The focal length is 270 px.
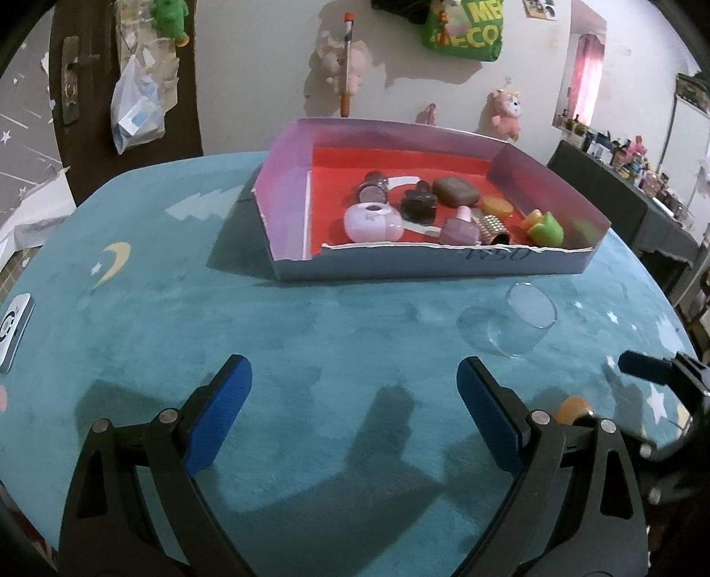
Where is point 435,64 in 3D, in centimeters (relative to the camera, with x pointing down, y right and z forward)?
(-93.0, 35.1, 85.1)

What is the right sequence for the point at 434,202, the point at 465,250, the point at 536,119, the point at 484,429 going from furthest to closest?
the point at 536,119 → the point at 434,202 → the point at 465,250 → the point at 484,429

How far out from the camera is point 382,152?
1.061 ft

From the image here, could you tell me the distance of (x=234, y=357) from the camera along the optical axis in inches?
4.14

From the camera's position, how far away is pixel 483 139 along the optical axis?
0.33 metres

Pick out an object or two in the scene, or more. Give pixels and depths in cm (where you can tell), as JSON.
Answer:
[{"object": "shallow purple box", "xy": [289, 200]}, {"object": "dark door", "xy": [88, 111]}, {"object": "clear glass cup", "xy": [510, 324]}, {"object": "orange ball", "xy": [573, 409]}, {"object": "cluttered shelf", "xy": [630, 160]}, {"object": "green toy", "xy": [545, 227], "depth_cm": 22.4}]

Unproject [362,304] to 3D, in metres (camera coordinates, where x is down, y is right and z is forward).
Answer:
(0.014, 0.006, 0.177)

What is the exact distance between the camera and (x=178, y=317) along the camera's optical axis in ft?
0.51

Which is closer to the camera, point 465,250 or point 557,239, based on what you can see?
point 465,250

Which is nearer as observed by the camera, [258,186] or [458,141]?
[258,186]

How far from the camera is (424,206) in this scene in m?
0.24

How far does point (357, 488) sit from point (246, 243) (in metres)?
0.19

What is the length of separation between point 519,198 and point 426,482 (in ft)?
1.21

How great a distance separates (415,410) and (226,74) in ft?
4.45

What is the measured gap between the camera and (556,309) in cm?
18.4

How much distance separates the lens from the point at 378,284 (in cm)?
19.1

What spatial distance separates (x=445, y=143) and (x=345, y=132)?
0.14m

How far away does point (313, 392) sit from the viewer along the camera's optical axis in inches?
5.22
